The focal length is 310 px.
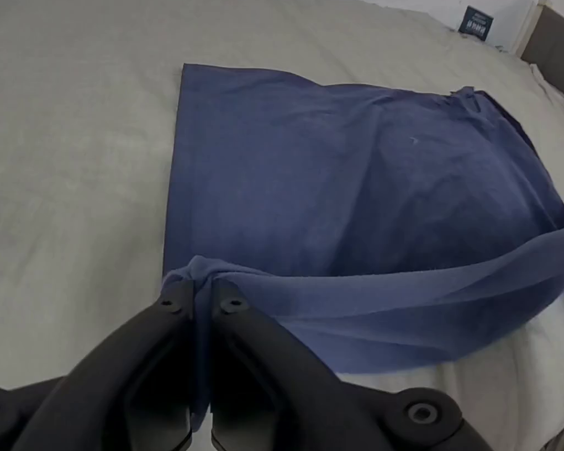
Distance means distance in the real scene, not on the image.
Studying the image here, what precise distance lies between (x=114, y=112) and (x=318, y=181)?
0.221 m

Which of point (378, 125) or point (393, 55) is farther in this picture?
point (393, 55)

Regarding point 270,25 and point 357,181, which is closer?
point 357,181

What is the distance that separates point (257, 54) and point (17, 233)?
0.388 meters

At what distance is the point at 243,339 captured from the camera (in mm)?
81

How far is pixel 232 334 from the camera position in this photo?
0.273 ft

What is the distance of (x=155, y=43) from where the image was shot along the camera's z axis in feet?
1.189

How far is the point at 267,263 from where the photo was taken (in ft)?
0.791

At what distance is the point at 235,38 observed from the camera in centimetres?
42.5

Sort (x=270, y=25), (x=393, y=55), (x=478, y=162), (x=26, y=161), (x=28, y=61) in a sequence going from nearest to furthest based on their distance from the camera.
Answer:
(x=26, y=161) → (x=28, y=61) → (x=478, y=162) → (x=270, y=25) → (x=393, y=55)

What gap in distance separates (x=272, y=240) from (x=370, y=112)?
0.231m

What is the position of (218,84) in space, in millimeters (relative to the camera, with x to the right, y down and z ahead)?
(-71, -166, 338)

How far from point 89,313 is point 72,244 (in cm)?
5.6

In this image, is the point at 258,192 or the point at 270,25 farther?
the point at 270,25

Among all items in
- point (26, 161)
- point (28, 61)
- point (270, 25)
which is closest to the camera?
point (26, 161)

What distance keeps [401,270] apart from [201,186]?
0.188 meters

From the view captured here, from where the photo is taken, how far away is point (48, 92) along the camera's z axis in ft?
0.854

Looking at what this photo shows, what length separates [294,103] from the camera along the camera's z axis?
35.7 cm

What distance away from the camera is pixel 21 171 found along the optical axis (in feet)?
0.685

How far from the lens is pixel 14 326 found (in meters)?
0.156

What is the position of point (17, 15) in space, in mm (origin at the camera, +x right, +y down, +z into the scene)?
(-461, -358, 322)

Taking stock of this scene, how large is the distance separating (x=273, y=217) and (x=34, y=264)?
194 millimetres

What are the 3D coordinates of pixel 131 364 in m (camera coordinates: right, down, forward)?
(-0.033, 0.035, 0.065)
